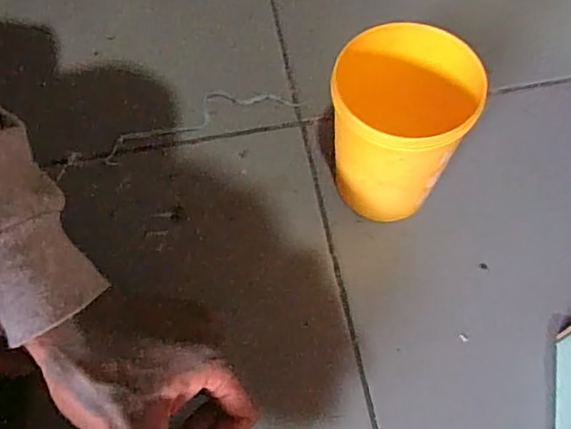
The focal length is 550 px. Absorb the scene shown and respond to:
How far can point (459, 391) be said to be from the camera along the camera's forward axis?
1.182 feet

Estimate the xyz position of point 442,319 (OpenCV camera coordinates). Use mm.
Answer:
(110, 74, 381)

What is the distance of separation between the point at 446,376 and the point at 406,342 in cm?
3.4

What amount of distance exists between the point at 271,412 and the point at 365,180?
16.5cm

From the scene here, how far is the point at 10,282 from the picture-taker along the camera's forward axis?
0.259 metres

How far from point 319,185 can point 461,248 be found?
0.116 metres

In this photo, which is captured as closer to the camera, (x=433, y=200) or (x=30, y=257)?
(x=30, y=257)

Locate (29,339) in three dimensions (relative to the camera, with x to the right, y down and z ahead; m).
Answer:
(-0.121, 0.059, 0.259)

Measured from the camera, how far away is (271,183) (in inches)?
17.01

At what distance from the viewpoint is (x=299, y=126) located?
1.492 ft

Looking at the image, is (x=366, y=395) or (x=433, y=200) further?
(x=433, y=200)

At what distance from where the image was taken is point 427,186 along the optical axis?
0.372 m

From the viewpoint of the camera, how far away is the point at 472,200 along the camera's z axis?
1.349 feet

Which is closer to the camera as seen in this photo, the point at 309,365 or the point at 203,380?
the point at 203,380

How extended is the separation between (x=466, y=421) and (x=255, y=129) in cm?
27.0

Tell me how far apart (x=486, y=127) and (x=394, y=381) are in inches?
8.40

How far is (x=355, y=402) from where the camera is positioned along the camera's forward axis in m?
0.365

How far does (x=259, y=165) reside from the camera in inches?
17.32

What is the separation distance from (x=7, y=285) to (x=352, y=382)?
22.4cm

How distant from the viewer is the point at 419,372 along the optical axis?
371 mm

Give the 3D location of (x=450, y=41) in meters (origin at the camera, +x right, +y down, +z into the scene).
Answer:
(0.099, -0.103, 0.326)

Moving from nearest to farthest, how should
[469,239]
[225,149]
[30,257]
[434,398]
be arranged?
[30,257] → [434,398] → [469,239] → [225,149]

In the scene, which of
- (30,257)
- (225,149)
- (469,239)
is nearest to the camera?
(30,257)
